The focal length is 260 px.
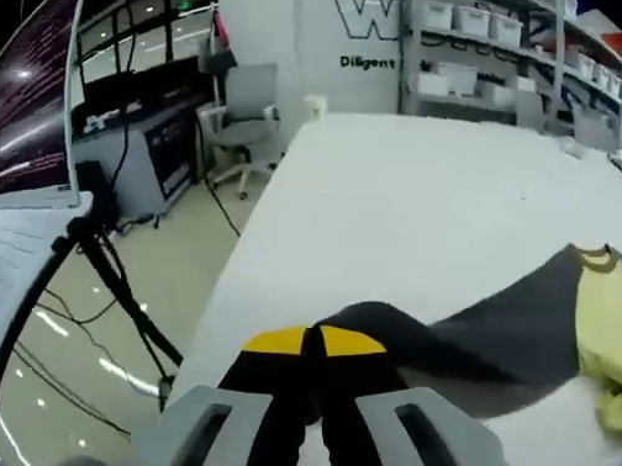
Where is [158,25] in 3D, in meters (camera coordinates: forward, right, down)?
(2.198, -2.070, -2.692)

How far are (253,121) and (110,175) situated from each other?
1309mm

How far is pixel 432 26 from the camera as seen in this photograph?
4.466 feet

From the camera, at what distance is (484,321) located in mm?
207

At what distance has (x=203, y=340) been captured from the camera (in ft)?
0.739

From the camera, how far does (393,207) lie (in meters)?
0.386

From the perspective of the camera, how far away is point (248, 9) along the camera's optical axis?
1.632 metres

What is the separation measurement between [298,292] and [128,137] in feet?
6.031

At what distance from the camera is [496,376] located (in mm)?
160

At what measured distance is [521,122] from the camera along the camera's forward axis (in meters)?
1.465

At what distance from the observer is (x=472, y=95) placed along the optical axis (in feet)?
5.854

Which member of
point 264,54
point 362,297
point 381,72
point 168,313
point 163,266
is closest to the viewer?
point 362,297

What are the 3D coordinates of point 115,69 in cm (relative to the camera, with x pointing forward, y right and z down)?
(254.8, -301.9, -238.3)

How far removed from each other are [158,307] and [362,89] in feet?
8.077

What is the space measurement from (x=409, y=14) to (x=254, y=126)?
170.1cm

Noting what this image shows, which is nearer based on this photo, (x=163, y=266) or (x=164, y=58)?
(x=163, y=266)

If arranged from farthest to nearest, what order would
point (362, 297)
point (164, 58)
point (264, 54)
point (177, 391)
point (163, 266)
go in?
point (164, 58) > point (264, 54) > point (163, 266) > point (362, 297) > point (177, 391)

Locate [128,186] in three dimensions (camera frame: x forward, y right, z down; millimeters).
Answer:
(1649, -1410, -323)

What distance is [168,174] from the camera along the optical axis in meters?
1.803

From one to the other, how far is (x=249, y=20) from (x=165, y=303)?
7.573 feet

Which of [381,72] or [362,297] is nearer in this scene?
[362,297]

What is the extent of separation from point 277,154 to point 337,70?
1.054m

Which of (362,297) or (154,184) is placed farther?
(154,184)
